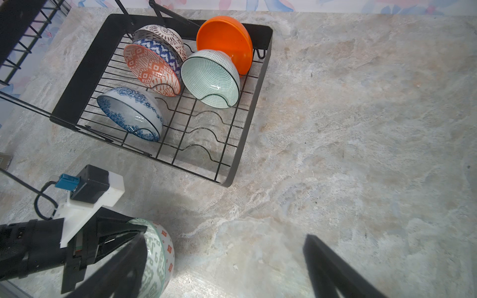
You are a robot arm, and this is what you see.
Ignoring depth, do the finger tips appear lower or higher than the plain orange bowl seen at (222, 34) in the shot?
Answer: lower
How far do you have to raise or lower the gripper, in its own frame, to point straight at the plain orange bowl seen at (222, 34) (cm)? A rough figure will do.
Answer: up 12 cm
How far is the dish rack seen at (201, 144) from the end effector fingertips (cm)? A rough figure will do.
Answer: around 26 cm
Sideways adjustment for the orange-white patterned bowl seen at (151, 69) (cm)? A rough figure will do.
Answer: left 16 cm
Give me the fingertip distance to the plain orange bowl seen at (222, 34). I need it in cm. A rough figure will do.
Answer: around 32 cm
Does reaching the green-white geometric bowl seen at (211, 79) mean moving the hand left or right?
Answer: left
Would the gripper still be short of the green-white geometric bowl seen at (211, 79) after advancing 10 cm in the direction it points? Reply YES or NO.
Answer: YES
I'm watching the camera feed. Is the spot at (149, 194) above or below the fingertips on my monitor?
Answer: above
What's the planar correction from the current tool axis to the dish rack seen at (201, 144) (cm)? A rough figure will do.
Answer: left 5 cm, then down 6 cm
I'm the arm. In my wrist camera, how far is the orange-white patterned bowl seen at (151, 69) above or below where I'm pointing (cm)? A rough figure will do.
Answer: up 7 cm
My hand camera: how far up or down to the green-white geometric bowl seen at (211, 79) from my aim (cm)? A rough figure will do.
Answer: up 6 cm
